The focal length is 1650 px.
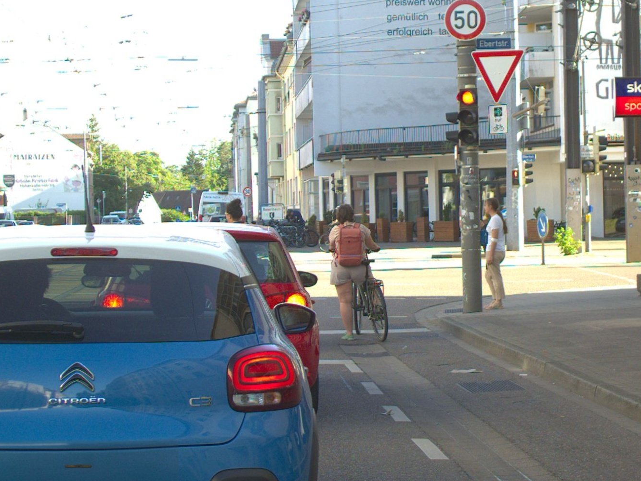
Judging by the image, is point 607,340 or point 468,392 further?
point 607,340

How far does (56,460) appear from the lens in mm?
5382

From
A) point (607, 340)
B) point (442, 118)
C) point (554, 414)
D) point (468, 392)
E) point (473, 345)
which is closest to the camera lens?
point (554, 414)

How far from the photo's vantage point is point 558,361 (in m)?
15.4

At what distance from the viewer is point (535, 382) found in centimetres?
1491

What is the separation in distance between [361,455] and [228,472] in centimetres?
507

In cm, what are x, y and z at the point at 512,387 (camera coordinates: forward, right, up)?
(1468, 171, -130)

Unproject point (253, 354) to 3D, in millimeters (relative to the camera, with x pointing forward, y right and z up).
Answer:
(5835, -239, -402)

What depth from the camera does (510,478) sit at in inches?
387

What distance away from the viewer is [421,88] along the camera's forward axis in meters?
74.1

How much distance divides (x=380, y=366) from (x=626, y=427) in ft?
19.2

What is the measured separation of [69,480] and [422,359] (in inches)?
492

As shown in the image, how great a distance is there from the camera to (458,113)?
74.2 metres

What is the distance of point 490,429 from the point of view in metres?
12.0

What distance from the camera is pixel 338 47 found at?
7401 centimetres

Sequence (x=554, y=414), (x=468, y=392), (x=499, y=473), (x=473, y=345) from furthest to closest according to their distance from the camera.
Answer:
(x=473, y=345), (x=468, y=392), (x=554, y=414), (x=499, y=473)

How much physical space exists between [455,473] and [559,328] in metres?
9.39

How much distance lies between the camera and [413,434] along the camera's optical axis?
1170 cm

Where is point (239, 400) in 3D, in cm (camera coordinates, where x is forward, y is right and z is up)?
(571, -28, -55)

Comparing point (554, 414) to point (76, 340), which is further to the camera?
point (554, 414)

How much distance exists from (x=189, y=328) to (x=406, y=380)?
10120 millimetres

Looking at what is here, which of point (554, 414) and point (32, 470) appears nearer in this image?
point (32, 470)

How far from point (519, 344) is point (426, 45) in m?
57.6
